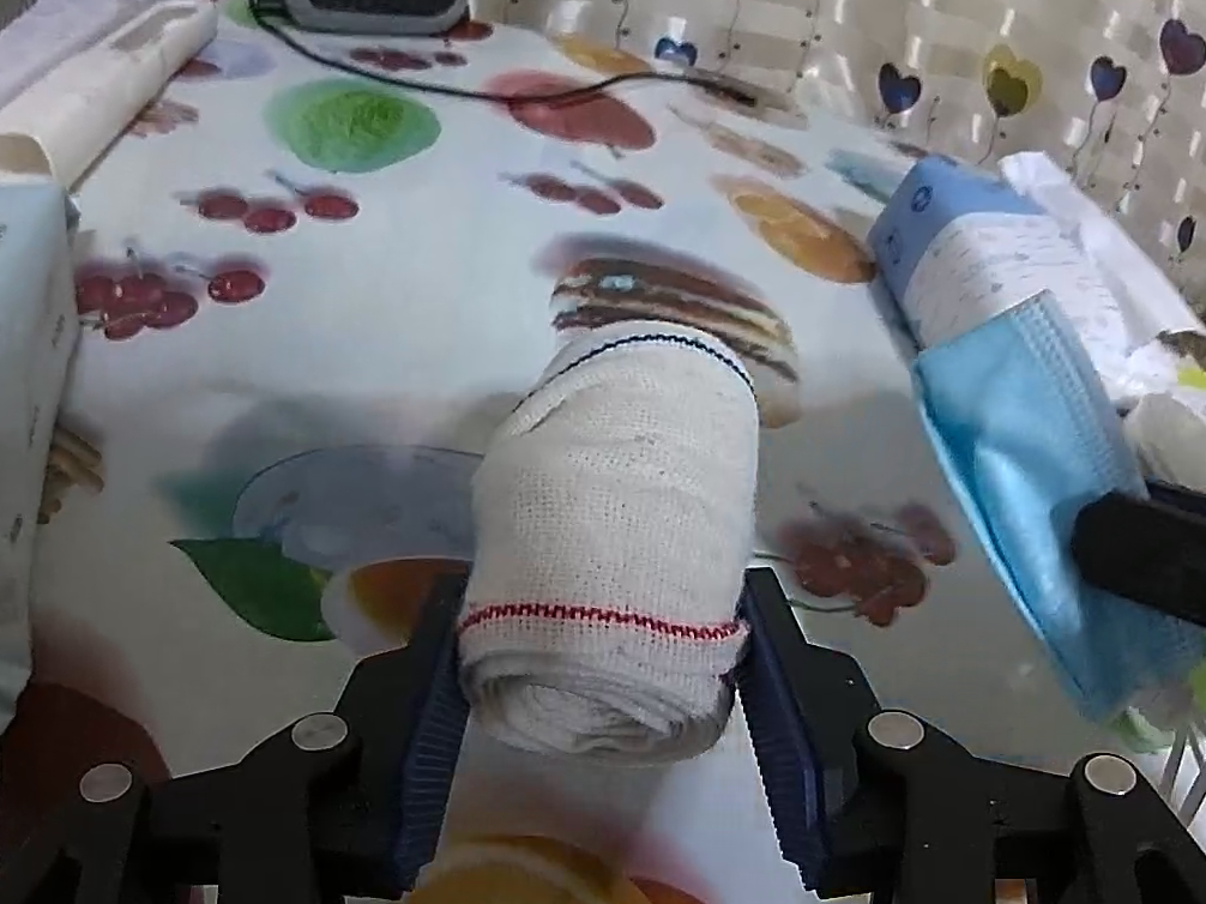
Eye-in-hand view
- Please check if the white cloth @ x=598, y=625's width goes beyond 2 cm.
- yes
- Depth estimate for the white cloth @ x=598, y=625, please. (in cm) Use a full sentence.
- The z-distance from the camera to the white cloth @ x=598, y=625 is 9.4 cm.
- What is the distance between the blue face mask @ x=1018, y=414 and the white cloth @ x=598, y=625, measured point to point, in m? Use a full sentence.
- A straight line from the blue face mask @ x=1018, y=414 to the white cloth @ x=598, y=625 would be 0.096 m long.
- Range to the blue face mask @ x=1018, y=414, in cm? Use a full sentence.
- Looking through the camera, the blue face mask @ x=1018, y=414 is about 13.2 cm away.
